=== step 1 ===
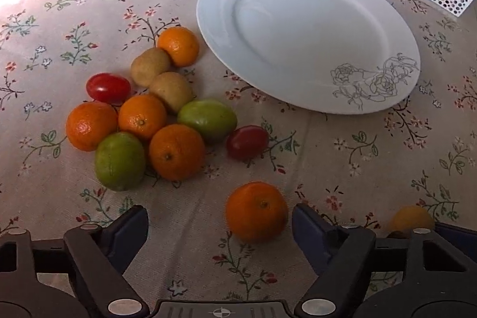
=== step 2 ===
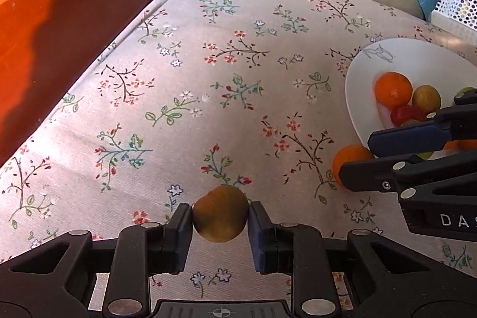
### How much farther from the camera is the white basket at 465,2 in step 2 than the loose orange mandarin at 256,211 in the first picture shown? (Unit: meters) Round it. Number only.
0.75

